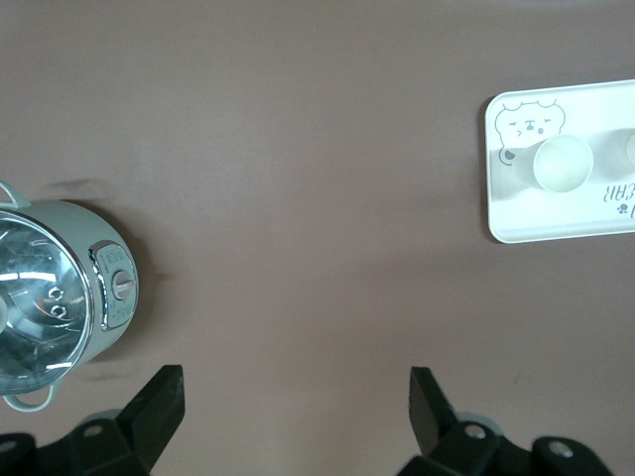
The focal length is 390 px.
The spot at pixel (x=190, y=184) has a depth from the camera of 585 mm.
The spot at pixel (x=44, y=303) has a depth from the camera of 547 mm.
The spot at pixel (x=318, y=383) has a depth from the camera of 628 mm.
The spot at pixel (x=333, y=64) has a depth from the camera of 557 mm.
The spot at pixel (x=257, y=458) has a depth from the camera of 649 mm.
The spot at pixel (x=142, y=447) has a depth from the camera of 117 mm.
